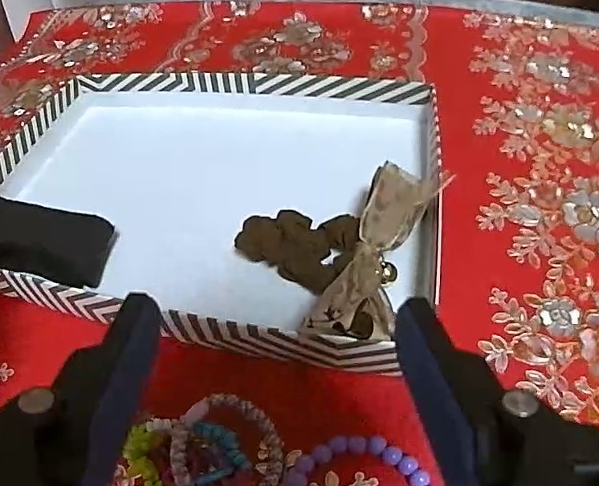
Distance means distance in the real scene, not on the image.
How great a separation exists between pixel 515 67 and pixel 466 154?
0.531ft

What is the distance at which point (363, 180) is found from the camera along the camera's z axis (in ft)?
1.139

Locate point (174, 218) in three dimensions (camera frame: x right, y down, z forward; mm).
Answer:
(-87, -16, 334)

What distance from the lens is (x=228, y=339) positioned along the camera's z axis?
24.9 cm

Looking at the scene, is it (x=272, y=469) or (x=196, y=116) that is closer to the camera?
(x=272, y=469)

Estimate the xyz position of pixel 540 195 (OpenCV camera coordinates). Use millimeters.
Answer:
(175, -30, 325)

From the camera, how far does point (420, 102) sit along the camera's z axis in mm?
373

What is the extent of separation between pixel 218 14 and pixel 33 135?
0.303 meters

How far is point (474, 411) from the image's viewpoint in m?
0.080

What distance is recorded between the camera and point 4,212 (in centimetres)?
30.4

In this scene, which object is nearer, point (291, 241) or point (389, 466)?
point (389, 466)

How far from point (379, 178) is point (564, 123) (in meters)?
0.215

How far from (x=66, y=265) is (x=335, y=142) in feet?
0.714

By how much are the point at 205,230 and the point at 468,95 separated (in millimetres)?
264

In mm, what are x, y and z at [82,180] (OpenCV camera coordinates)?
(-177, -48, 371)

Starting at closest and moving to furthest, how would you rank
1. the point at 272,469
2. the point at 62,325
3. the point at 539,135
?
1. the point at 272,469
2. the point at 62,325
3. the point at 539,135

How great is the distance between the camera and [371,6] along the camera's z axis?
53.1cm

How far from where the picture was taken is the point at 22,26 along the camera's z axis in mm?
927

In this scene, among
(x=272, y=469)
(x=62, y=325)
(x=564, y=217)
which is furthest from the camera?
(x=564, y=217)

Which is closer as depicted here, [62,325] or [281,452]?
[281,452]

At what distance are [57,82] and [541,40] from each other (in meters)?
0.565

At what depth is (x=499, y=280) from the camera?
0.283m

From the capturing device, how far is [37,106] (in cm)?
47.1
